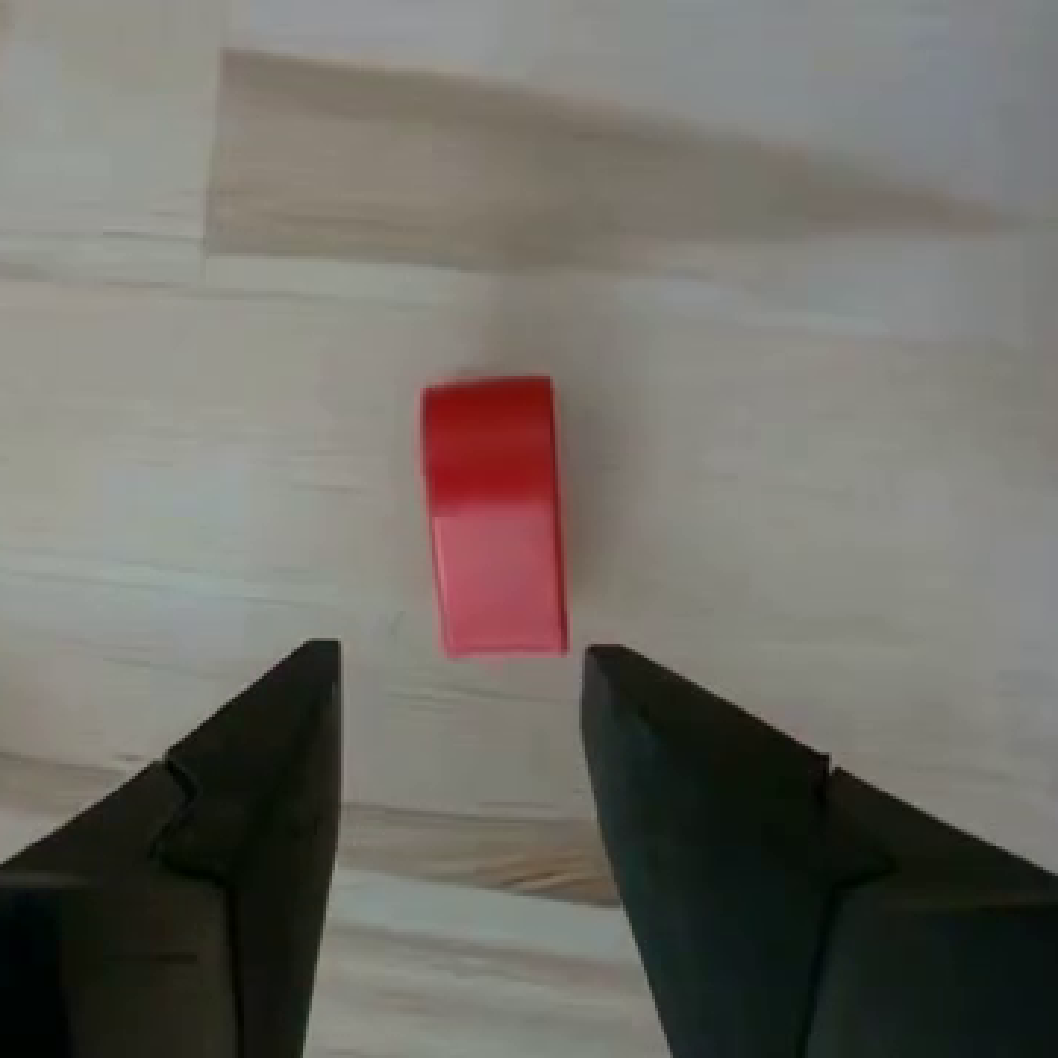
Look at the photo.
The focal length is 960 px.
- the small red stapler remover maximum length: 3.8 centimetres
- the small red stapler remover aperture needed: 1.7 centimetres
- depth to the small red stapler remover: 12.6 centimetres
